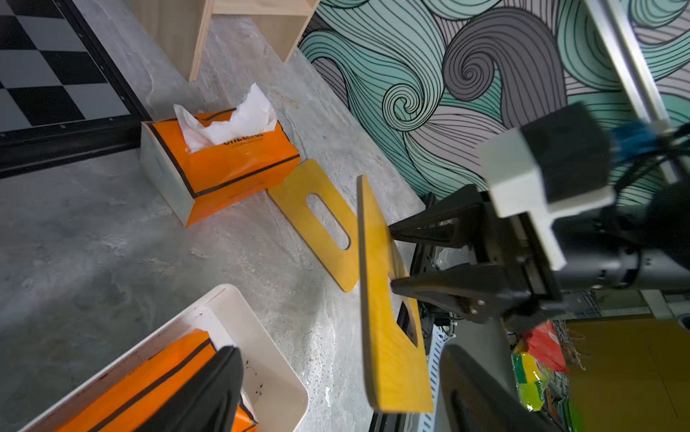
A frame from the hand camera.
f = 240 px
Input: Which way, right or left, would I slide the gripper in a photo edit to move it away from the tissue paper pack @ x=202, y=180?
[a] right
[b] left
Output: [a]
Input: Of left or right, which half of the picture contains the tissue paper pack @ x=202, y=180?
[a] left
[b] right
Output: [a]
